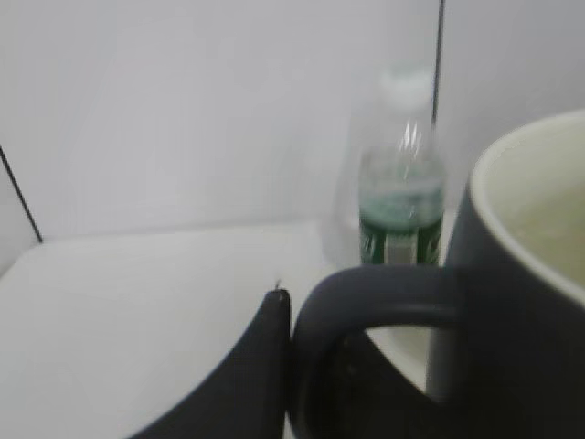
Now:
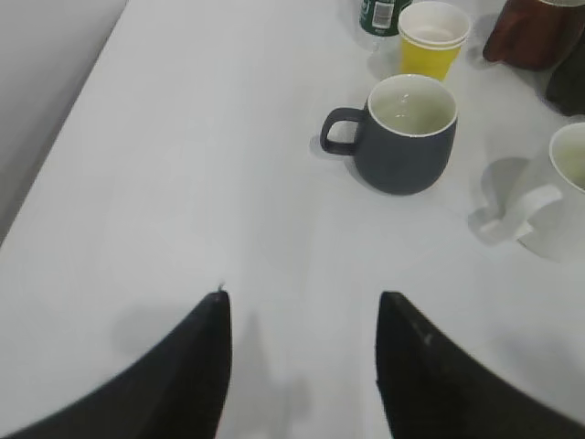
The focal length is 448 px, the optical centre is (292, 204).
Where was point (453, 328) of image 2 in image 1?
out of view
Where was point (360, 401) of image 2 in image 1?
out of view
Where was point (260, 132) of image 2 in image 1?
out of view
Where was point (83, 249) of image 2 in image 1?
out of view
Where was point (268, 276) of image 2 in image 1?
out of view
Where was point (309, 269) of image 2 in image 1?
out of view
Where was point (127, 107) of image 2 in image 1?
out of view
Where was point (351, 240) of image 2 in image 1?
out of view
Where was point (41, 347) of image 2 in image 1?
out of view
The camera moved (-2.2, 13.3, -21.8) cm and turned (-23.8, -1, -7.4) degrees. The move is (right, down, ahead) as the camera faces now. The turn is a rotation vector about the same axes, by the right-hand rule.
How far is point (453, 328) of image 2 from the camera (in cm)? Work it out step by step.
Same point in image 1: out of view, so can't triangulate
Depth by eye ≈ 34.9 cm
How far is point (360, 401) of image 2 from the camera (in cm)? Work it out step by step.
Same point in image 1: out of view, so can't triangulate
Depth by eye ≈ 32.0 cm
